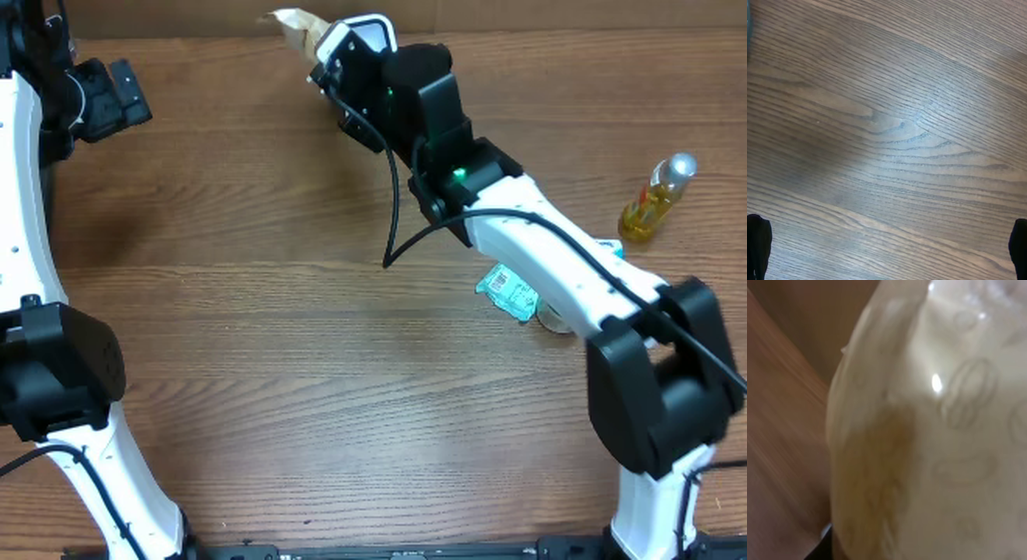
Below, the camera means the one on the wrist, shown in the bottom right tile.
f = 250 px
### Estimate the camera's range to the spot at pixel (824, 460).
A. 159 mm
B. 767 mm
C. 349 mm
C.

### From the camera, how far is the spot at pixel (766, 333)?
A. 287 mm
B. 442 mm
B.

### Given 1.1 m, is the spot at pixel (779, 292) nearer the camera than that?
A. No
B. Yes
B.

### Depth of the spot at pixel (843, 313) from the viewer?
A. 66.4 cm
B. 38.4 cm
B.

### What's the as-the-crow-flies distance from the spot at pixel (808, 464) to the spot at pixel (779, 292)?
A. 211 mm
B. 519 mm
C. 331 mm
C.

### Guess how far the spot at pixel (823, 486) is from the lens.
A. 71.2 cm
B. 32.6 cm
B.

